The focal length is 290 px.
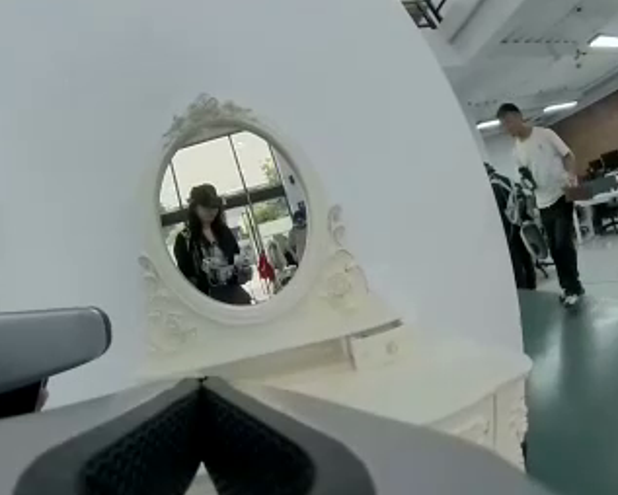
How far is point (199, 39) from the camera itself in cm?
85.2

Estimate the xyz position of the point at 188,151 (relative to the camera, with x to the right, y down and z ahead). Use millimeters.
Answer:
(-364, -307, 836)

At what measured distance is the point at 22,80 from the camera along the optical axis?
70.6 centimetres

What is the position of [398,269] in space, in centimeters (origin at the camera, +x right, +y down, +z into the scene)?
(27.0, 6.7, 92.6)

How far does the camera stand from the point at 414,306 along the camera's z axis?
932 millimetres

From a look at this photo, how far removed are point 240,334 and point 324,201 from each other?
0.452 meters

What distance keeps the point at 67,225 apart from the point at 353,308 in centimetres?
94.8

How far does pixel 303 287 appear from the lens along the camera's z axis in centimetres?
85.2

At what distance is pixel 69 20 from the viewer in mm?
758

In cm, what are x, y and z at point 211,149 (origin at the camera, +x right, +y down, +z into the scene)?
(-29.1, -31.1, 85.4)

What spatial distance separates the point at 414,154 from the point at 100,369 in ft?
4.018

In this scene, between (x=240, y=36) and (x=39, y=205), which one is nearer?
(x=39, y=205)

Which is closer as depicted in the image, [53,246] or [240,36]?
[53,246]

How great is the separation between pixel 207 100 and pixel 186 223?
38.8cm

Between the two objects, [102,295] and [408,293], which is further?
[408,293]

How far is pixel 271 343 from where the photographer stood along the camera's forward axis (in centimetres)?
78.9

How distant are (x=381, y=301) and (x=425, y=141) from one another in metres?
0.540

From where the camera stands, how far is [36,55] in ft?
2.368

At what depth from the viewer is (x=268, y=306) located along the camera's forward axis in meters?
0.833

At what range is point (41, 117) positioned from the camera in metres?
0.726

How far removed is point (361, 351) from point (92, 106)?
1.155 meters
